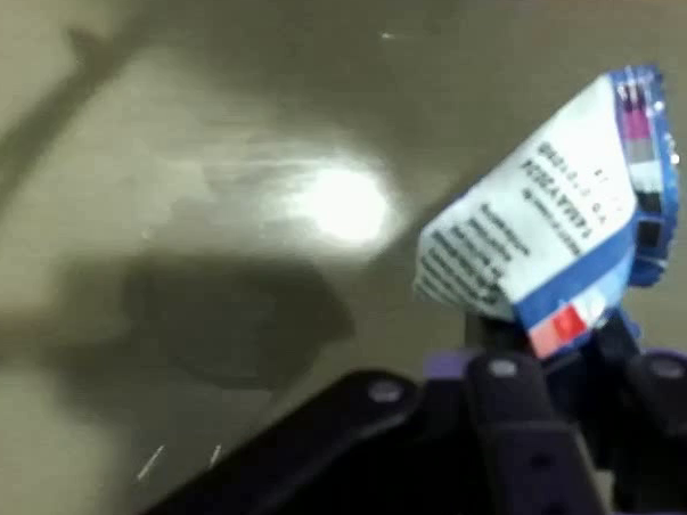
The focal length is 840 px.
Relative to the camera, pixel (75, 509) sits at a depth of 10 in.
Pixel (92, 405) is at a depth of 10 in.
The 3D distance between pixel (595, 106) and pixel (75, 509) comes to 8 in.
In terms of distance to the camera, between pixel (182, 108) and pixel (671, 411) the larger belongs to pixel (182, 108).
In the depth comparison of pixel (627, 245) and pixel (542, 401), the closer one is pixel (542, 401).
